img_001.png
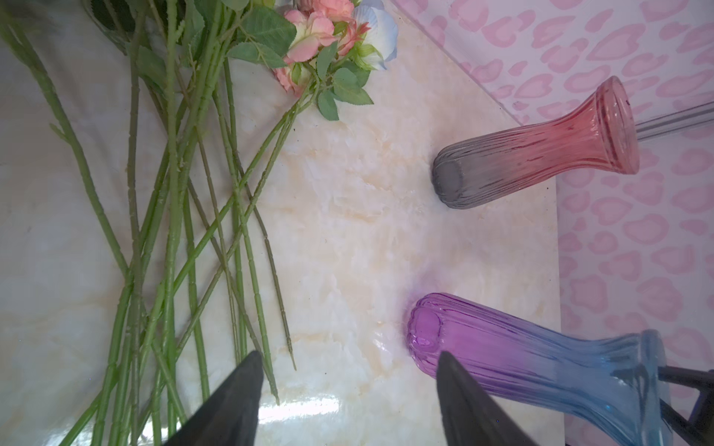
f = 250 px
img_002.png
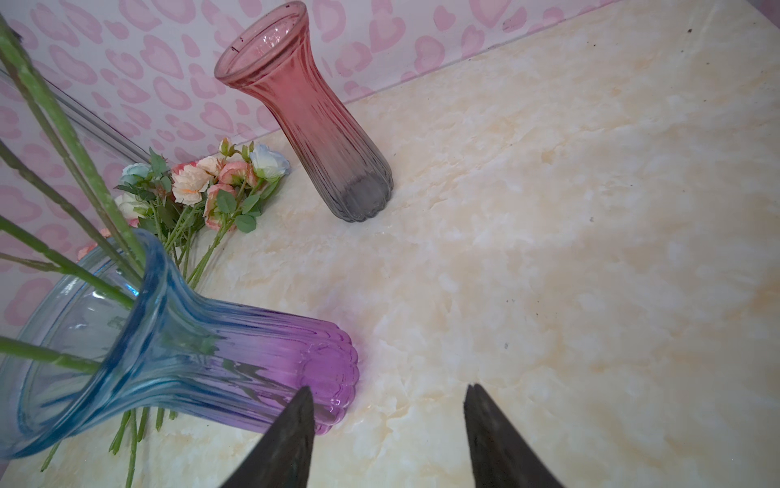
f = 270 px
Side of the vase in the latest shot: left.
